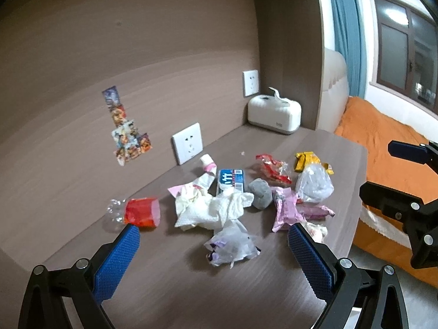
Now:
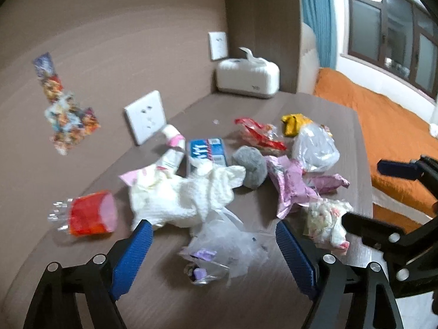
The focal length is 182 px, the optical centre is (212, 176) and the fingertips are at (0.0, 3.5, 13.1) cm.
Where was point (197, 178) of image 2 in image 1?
[222, 198]
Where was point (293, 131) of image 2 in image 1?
[301, 167]
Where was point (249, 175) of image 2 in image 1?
[258, 200]
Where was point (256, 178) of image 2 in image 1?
[262, 202]
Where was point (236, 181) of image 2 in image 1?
[247, 202]
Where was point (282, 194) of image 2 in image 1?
[278, 215]
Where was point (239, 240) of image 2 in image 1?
[240, 238]
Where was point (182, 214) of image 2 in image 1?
[209, 219]
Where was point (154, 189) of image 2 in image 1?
[193, 201]
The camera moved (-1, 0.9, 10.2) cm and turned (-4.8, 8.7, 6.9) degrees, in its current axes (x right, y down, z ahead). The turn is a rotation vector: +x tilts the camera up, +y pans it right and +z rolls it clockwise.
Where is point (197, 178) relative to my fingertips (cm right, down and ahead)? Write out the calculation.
Match in image 1: (222, 198)
Lens distortion: small
Corrected for the turn = (222, 198) rotated by (4.8, -8.7, -6.9) degrees = (196, 183)
Shift in y = 183 − 178 = 5 px, too small to triangulate
Depth ≈ 18.5 cm
Right of the camera = (x − centre x) × depth / focal length = (197 − 212) × 18.5 / 182 = -1.5 cm
Down from the camera = (y − centre y) × depth / focal length = (178 − 176) × 18.5 / 182 = 0.2 cm
From the fingertips = (right, down, depth) − fingertips = (-1.5, 0.2, 18.5) − (0.0, 3.5, 13.1) = (-1.5, -3.3, 5.4) cm
Would closing now pinch that exact spot? no
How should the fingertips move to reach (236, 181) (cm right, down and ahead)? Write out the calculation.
Match in image 1: (247, 202)
Lens distortion: small
Corrected for the turn = (247, 202) rotated by (4.8, -8.7, -6.9) degrees = (221, 184)
Shift in x = 221 − 236 = -15 px
Pixels from centre = 221 − 212 = 9 px
Depth = (focal length × move right − pixels from centre × move ahead) / shift = (182 × (-1) − 9 × 10.2) / (-15) = (-182 − 91.8) / (-15) = -273.8 / (-15) = 18.3 cm
Right of the camera = (x − centre x) × depth / focal length = (236 − 212) × 18.3 / 182 = 2.4 cm
Down from the camera = (y − centre y) × depth / focal length = (181 − 176) × 18.3 / 182 = 0.5 cm
From the fingertips = (right, down, depth) − fingertips = (2.4, 0.5, 18.3) − (0.0, 3.5, 13.1) = (2.4, -3.0, 5.2) cm
Would closing now pinch that exact spot? no
